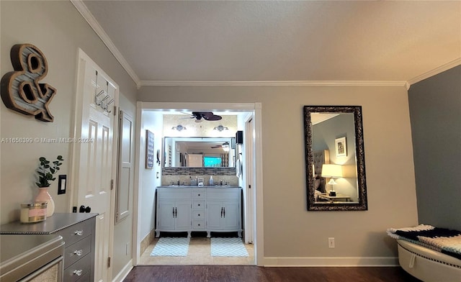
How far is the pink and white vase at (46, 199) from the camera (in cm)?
127.8
